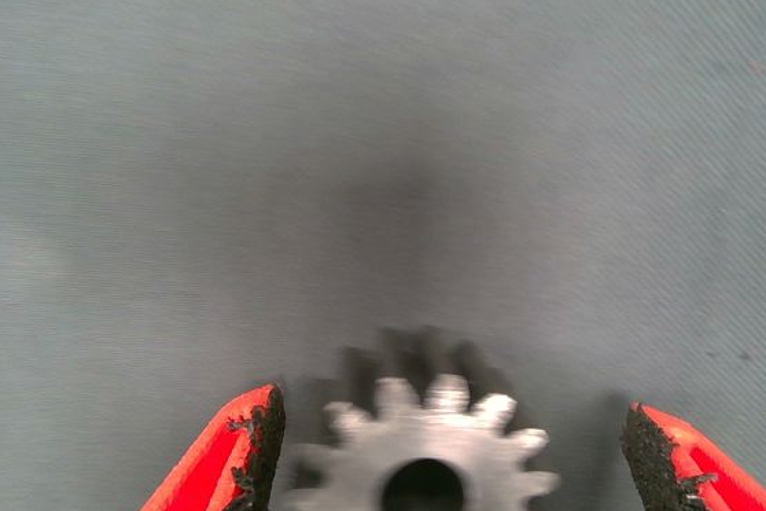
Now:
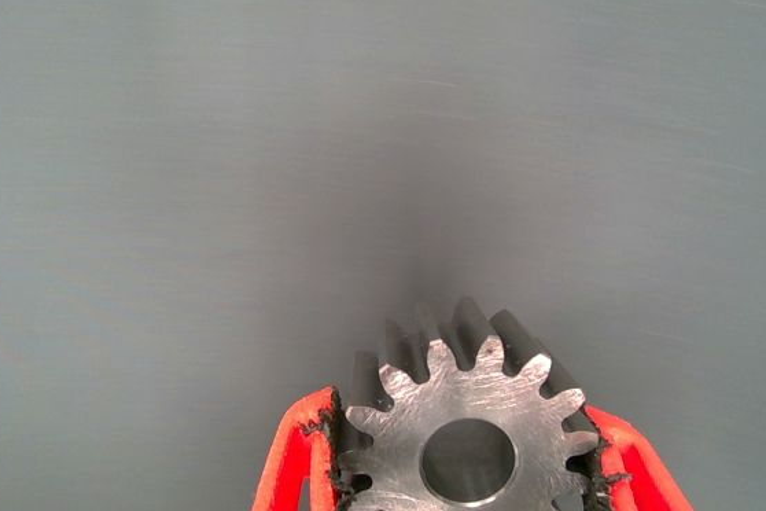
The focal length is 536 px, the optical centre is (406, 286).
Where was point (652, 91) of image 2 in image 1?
out of view
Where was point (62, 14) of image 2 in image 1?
out of view
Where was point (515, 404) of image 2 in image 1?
moved
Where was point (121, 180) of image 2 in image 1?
out of view
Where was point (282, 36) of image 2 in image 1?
out of view
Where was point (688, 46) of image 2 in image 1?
out of view
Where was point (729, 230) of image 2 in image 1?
out of view
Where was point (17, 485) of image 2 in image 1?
hidden
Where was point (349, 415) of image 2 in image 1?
on the gripper
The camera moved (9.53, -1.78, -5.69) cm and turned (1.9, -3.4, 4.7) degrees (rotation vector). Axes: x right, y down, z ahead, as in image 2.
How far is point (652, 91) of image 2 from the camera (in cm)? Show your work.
Match in image 1: out of view, so can't triangulate
Depth ≈ 15.1 cm
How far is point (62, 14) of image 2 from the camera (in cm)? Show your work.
Match in image 1: out of view, so can't triangulate
Depth ≈ 14.0 cm
